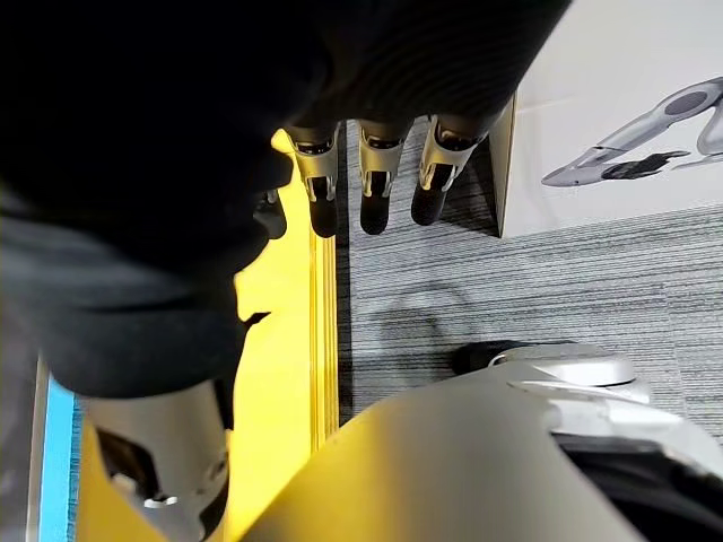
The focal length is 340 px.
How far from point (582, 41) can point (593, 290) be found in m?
0.384

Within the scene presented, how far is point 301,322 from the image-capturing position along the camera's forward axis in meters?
0.464

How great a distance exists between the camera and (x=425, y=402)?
0.302ft

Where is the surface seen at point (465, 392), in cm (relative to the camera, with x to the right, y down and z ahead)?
(3.2, 3.1, 9.6)

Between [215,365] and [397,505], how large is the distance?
4.2 centimetres

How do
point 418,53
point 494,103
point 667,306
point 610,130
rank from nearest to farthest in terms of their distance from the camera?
point 418,53, point 494,103, point 610,130, point 667,306

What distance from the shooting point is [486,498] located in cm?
8.8

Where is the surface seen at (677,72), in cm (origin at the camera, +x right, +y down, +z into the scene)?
(23.4, -15.4, 23.7)

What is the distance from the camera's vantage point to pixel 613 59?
22.7 centimetres

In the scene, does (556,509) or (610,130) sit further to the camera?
(610,130)

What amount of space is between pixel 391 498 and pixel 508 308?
0.528 m

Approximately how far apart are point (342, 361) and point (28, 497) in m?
0.797

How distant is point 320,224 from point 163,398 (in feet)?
0.382

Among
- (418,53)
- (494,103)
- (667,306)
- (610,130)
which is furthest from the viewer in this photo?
(667,306)

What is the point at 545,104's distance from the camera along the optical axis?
262mm

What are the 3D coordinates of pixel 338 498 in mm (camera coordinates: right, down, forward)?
(-3, 41, 66)

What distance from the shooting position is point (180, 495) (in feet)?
0.213

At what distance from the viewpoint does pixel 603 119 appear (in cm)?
27.8

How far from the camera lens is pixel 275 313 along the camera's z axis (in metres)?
0.477

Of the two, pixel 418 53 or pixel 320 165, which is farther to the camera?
pixel 320 165

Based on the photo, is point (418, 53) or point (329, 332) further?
point (329, 332)

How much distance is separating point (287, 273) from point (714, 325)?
1.878 ft

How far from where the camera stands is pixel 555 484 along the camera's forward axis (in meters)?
0.098
